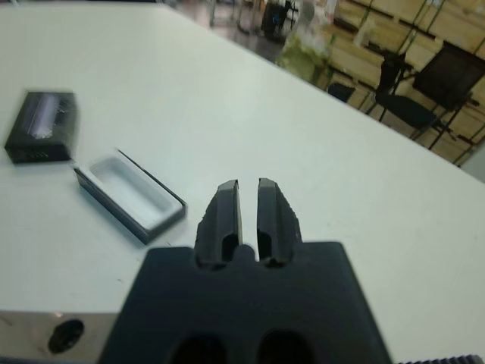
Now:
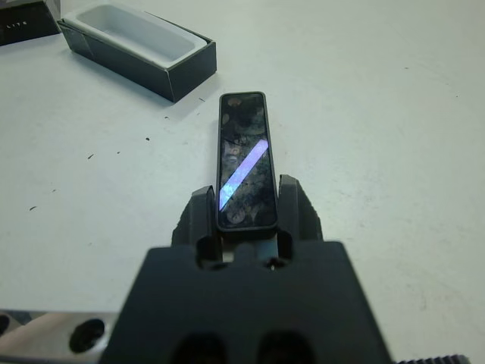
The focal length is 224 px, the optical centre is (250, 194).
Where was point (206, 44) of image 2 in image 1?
[181, 207]
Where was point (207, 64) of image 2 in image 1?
[178, 216]
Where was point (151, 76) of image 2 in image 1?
[134, 227]
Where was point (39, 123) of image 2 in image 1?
[41, 255]
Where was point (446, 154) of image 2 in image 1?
hidden
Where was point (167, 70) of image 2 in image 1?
[146, 231]
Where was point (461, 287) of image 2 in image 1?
out of view
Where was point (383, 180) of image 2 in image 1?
hidden
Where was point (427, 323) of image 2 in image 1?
out of view
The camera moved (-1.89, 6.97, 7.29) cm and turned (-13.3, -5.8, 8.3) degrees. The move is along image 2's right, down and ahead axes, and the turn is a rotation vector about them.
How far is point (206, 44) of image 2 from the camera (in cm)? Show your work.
In image 1: (181, 207)
Lens distortion: small
Without the rotation = (181, 207) rotated by (13.3, 5.8, -8.3) degrees = (203, 163)
Disparity in y = 163 - 44 = 119 px
Pixels from centre = 163 - 194 = -31 px
Depth = (focal length * move down - pixels from centre * move ahead) / disparity = (224 * 6.97 - (-31) * 7.29) / 119 = (1561.28 - (-225.99)) / 119 = 1787.27 / 119 = 15.0 cm
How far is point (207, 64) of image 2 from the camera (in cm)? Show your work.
In image 1: (178, 216)
Lens distortion: small
Without the rotation = (178, 216) rotated by (13.3, 5.8, -8.3) degrees = (202, 172)
Disparity in y = 172 - 64 = 108 px
Pixels from centre = 172 - 194 = -22 px
Depth = (focal length * move down - pixels from centre * move ahead) / disparity = (224 * 6.97 - (-22) * 7.29) / 108 = (1561.28 - (-160.38)) / 108 = 1721.66 / 108 = 15.9 cm
